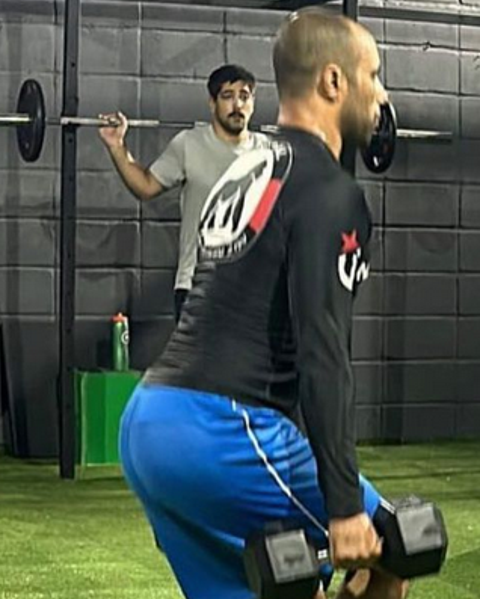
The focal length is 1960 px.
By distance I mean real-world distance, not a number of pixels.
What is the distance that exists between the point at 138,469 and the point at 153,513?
0.28ft

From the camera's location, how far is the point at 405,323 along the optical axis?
9.39 m

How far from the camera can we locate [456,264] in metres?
9.49

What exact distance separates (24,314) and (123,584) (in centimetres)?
331

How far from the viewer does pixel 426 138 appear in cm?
829

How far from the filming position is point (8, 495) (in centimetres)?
727

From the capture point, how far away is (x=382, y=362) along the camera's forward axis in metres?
9.34

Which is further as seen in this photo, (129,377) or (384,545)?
(129,377)

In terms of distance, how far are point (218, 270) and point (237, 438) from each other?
28 cm

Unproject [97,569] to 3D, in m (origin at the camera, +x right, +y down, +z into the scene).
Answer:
(-0.41, 0.78, 5.65)

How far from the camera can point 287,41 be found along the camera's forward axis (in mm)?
3282

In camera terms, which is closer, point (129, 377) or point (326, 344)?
point (326, 344)

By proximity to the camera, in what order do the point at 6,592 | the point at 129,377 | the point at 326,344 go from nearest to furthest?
the point at 326,344 → the point at 6,592 → the point at 129,377

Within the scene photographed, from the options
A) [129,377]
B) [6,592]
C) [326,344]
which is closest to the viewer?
[326,344]

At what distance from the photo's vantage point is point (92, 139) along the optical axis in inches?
341

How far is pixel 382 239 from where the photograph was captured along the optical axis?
9309 millimetres

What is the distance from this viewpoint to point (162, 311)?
8781 millimetres

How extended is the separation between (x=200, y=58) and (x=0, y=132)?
3.22 ft

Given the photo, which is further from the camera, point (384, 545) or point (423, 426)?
point (423, 426)

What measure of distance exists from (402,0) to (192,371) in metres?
6.25

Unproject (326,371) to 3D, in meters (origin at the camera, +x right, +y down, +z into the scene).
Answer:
(0.14, 0.11, 3.06)

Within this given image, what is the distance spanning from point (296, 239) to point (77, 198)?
18.6ft

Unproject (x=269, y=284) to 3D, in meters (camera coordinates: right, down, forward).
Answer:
(0.05, -0.02, 3.16)
